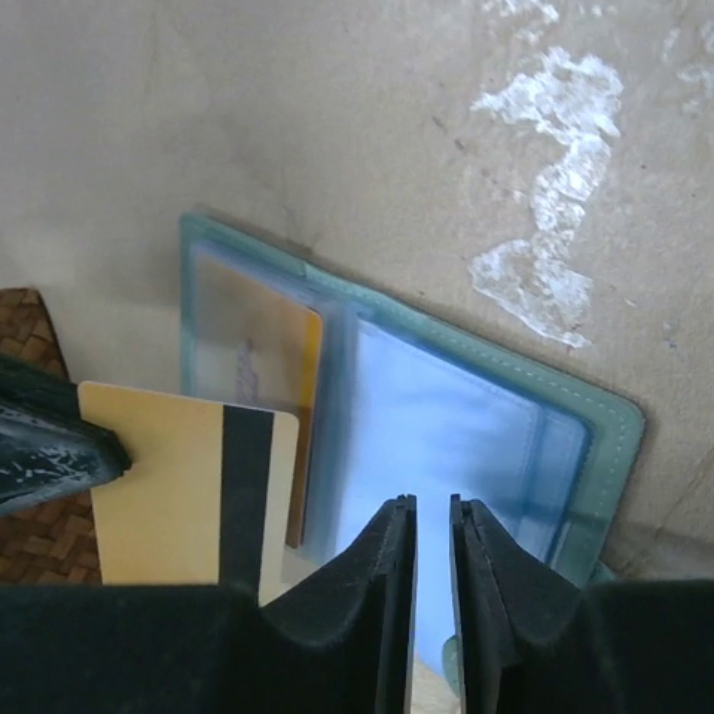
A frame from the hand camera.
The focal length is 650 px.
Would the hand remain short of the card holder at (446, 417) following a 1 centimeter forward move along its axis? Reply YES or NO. YES
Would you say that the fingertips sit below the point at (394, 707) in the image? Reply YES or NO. NO
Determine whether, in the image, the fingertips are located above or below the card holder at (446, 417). below
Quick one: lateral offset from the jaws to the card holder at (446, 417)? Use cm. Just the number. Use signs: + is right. 0.4
